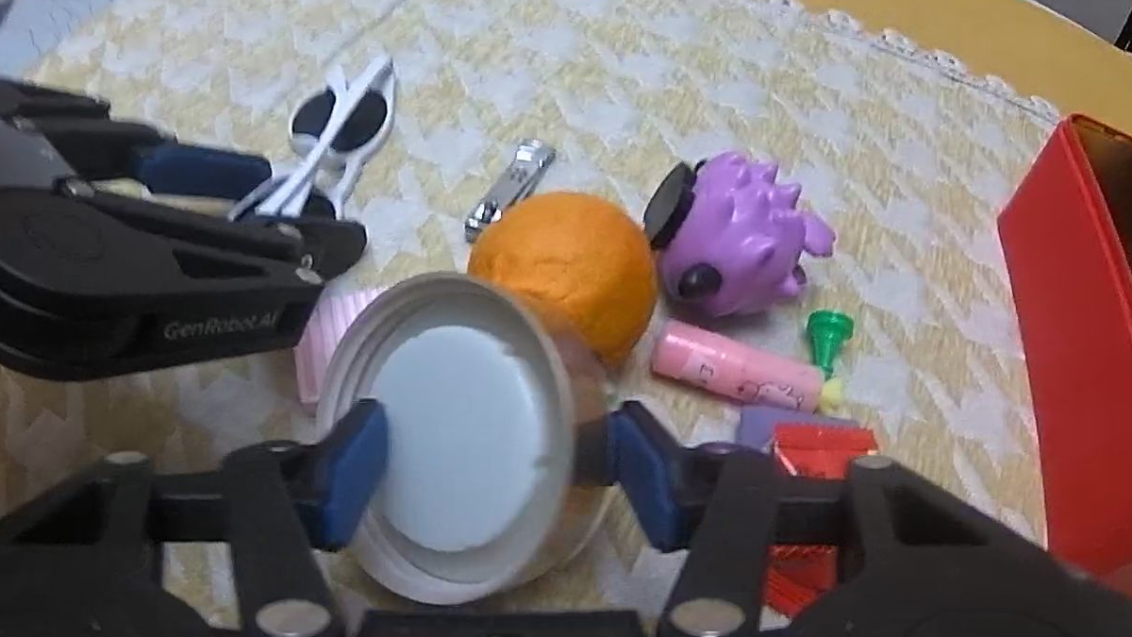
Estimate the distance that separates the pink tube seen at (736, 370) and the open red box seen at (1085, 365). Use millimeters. Around 133 mm.
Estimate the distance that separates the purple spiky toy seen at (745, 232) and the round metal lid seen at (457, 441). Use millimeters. Around 109 mm.
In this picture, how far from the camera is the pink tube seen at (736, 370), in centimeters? Around 19.9 cm.
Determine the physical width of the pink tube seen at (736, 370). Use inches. Around 0.7 in.
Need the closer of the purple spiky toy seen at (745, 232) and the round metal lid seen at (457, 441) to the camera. The round metal lid.
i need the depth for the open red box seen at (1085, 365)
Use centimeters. Around 17.8 cm.
